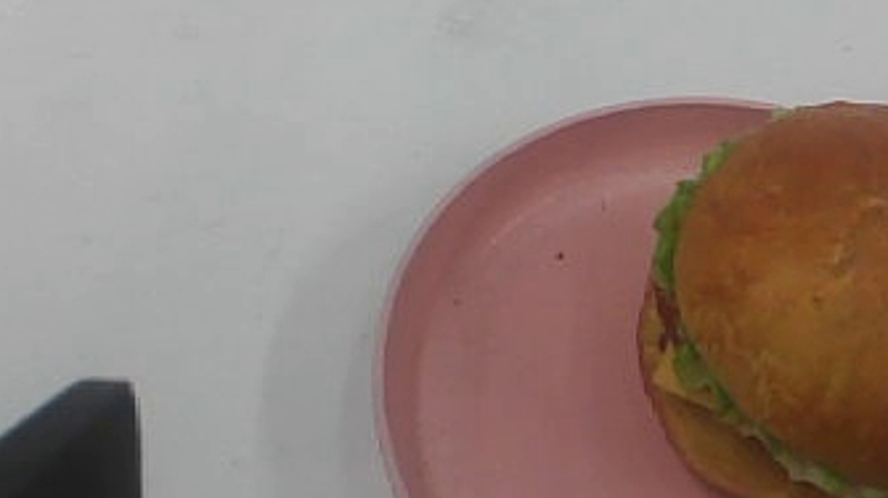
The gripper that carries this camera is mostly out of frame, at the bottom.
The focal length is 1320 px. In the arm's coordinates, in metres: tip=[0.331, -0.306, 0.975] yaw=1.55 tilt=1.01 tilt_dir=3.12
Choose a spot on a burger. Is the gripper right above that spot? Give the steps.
Burger: at (868, 292)
Where the gripper would land: below the image
Offset right in the image ~ 0.082 m
Offset up in the image ~ 0.110 m
Image right, in the arm's axes = (cos(yaw), sin(yaw)) = (cos(1.55), sin(1.55)) = (0.021, 1.000)
Image up, in the arm's axes = (-sin(yaw), cos(yaw)) = (-1.000, 0.021)
Move = offset right * image right + offset up * image up = 0.082 * (0.021, 1.000) + 0.110 * (-1.000, 0.021) = (-0.108, 0.084) m
New position = tip + move = (0.331, -0.306) + (-0.108, 0.084) = (0.223, -0.222) m
Length of the move = sqrt((-0.108)**2 + 0.084**2) = 0.137 m
Lined up (within 0.02 m)? 0.137 >= 0.02, so no
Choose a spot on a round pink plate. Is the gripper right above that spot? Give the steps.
Round pink plate: at (510, 451)
Where the gripper would land: below the image
Offset right in the image ~ -0.002 m
Offset up in the image ~ 0.109 m
Image right, in the arm's axes = (cos(yaw), sin(yaw)) = (cos(1.55), sin(1.55)) = (0.021, 1.000)
Image up, in the arm's axes = (-sin(yaw), cos(yaw)) = (-1.000, 0.021)
Move = offset right * image right + offset up * image up = -0.002 * (0.021, 1.000) + 0.109 * (-1.000, 0.021) = (-0.109, 0.000) m
New position = tip + move = (0.331, -0.306) + (-0.109, 0.000) = (0.222, -0.306) m
Length of the move = sqrt((-0.109)**2 + 0.000**2) = 0.109 m
Lined up (within 0.02 m)? 0.109 >= 0.02, so no
